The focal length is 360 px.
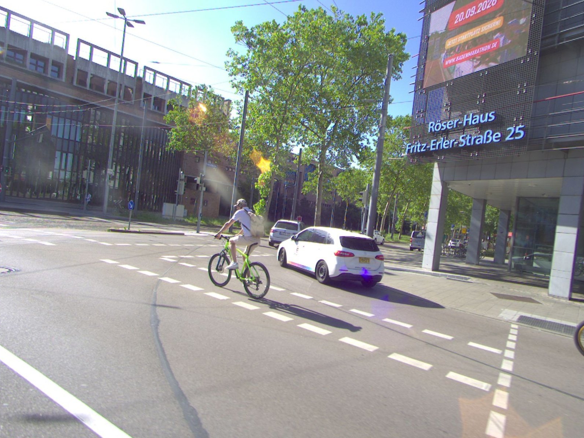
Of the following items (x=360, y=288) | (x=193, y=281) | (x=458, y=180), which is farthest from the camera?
(x=458, y=180)

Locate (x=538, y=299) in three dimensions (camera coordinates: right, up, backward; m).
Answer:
(7.87, -2.48, -11.23)

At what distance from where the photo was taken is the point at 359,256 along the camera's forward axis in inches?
372

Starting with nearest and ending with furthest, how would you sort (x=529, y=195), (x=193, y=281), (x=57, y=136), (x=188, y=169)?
(x=193, y=281) < (x=529, y=195) < (x=57, y=136) < (x=188, y=169)

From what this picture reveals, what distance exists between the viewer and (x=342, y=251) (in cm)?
943

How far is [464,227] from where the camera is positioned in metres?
50.6

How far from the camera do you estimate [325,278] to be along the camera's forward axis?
9765 millimetres

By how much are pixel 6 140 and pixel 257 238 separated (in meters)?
40.1

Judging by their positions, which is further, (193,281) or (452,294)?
(452,294)

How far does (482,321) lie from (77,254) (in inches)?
390

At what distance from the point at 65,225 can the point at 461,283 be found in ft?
57.1

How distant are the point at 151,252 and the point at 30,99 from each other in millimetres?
41892

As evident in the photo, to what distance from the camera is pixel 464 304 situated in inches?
374

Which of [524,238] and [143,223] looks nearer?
[524,238]

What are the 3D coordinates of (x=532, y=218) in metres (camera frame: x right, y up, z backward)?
(13.90, 0.01, -20.48)

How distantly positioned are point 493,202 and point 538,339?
622 inches

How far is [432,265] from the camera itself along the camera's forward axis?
1589 cm

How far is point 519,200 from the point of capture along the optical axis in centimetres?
1752

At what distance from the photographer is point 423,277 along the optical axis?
45.5 feet

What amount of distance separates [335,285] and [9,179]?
46851 mm

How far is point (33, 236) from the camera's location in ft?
38.1

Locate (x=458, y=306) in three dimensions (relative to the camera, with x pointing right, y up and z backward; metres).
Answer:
(4.38, -2.21, -9.28)
